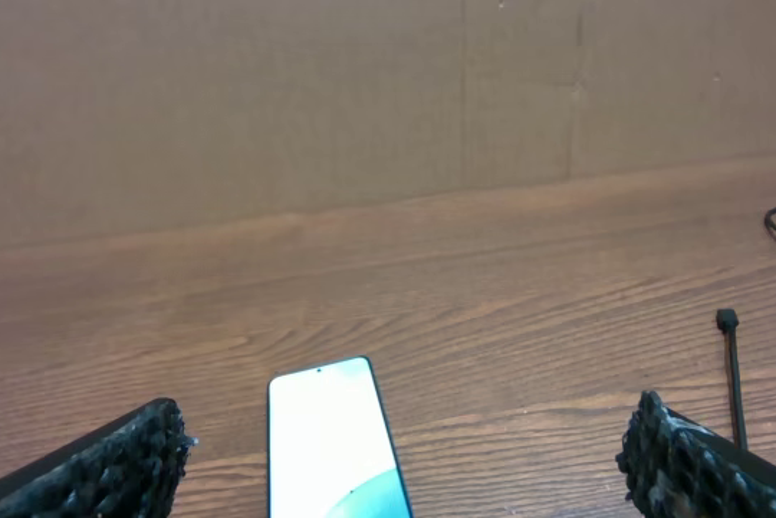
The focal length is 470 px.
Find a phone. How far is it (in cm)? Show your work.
Pixel: (334, 466)
Opposite edges: (269, 439), (389, 437)
Size in the image = √((389 - 269)² + (439 - 437)²) = 120 px
Real size ≈ 7.5 cm
Distance = focal length × real size / size in the image = 470 × 7.5 / 120 = 29.4 cm
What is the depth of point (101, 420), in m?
0.324
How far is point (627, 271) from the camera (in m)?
0.439
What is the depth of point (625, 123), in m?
0.624
